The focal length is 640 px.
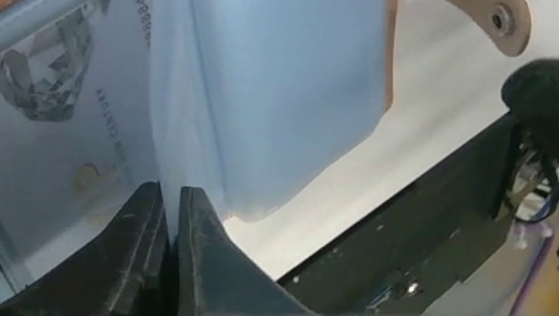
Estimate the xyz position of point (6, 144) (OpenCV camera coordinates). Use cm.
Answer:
(-5.8, -0.3, 12.9)

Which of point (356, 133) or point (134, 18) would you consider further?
point (356, 133)

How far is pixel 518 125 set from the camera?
37.7 centimetres

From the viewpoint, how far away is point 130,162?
16.0 centimetres

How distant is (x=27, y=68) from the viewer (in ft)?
0.407

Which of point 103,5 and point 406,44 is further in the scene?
point 406,44

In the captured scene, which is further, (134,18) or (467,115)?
(467,115)

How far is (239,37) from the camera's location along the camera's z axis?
0.157 meters

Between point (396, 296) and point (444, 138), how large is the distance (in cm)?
9.9

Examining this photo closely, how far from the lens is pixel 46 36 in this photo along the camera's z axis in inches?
4.86

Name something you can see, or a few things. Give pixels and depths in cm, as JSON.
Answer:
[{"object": "pale credit card", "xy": [43, 124], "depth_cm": 13.4}]

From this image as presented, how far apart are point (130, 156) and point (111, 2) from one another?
0.043m

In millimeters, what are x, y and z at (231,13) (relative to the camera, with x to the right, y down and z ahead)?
(-12, -35, 152)

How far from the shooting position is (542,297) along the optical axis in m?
0.665

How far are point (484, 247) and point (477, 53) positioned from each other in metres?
0.199

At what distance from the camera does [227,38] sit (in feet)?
0.507

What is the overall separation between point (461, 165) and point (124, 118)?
0.234 m

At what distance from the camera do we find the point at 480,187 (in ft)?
1.270
